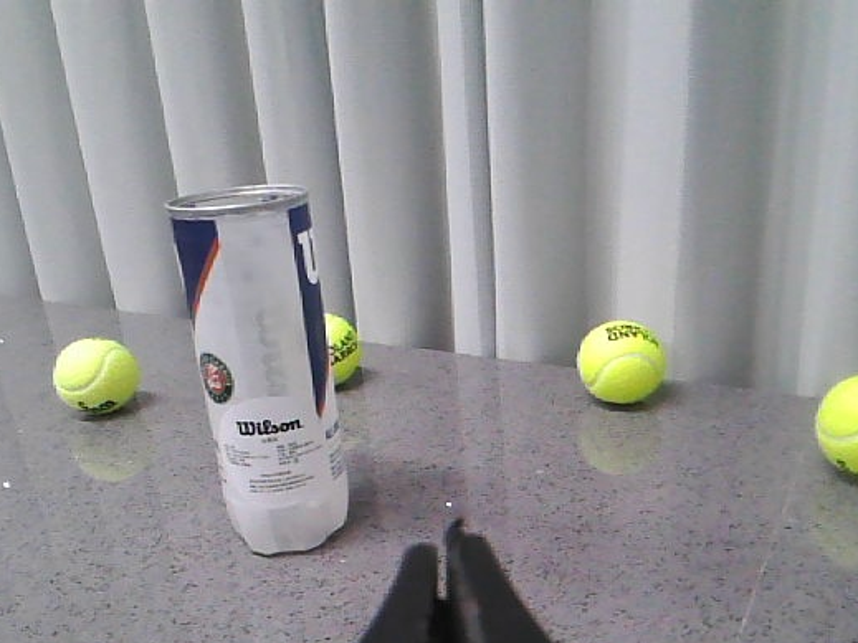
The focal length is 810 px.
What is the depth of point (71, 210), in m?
1.029
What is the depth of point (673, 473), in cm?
55.1
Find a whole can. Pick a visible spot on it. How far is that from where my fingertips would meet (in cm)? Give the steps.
Where the fingertips would meet: at (453, 601), depth ≈ 11.7 cm
Whole can: at (260, 372), depth ≈ 43.6 cm
Ahead = object depth - fingertip depth = 43.6 - 11.7 = 31.9 cm
Right of the fingertips ≈ -9.5 cm
Down from the fingertips ≈ -3.5 cm
Straight-line distance = √(ahead² + right² + down²) = √(31.9² + (-9.5)² + (-3.5)²) = 33.5 cm
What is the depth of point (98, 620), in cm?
44.3
